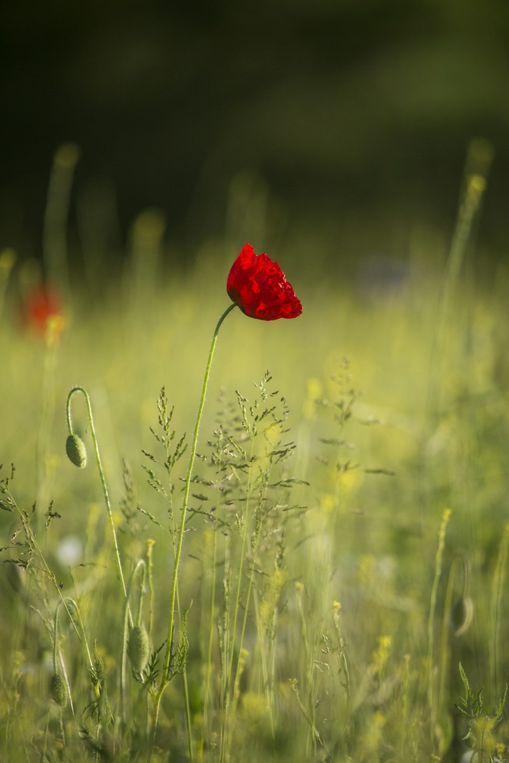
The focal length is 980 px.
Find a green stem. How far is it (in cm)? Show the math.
Pixel: (102, 480)
Edges: (75, 387), (132, 625)
Size in pixels = sqrt((132 - 75)^2 + (625 - 387)^2) = 245 px
Actual size: about 13.5 cm
Depth = focal length * actual size / size in pixels = 980 * 13.5 / 245 = 54.0 cm
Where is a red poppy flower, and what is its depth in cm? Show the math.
Pixel: (261, 288)
Edges: (235, 260), (290, 317)
Size in pixels = sqrt((290 - 235)^2 + (317 - 260)^2) = 79 px
Actual size: about 4.4 cm
Depth = focal length * actual size / size in pixels = 980 * 4.4 / 79 = 54.6 cm
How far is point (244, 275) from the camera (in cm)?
54.4
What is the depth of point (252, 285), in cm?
54.1
